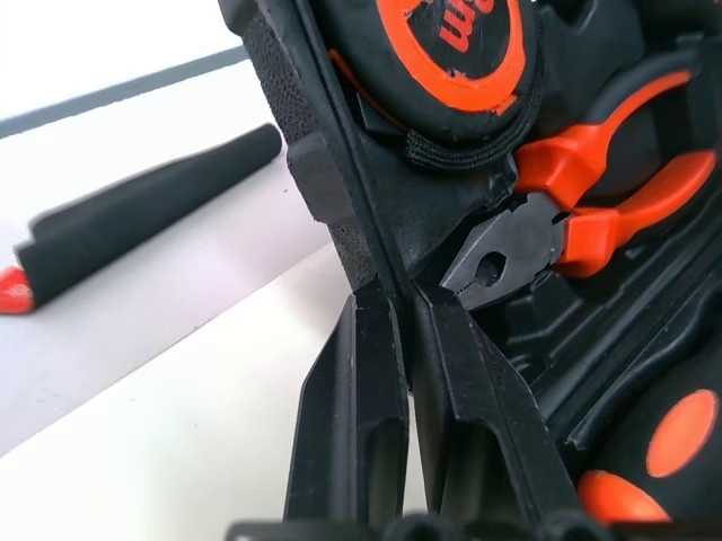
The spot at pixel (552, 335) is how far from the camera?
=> 13.1 cm or so.
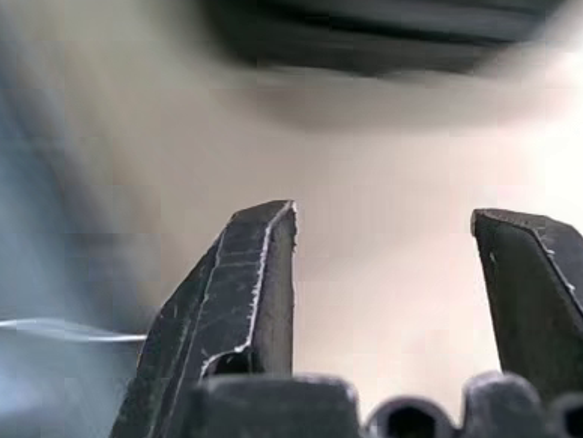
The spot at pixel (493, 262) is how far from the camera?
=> 9.4 cm or so.
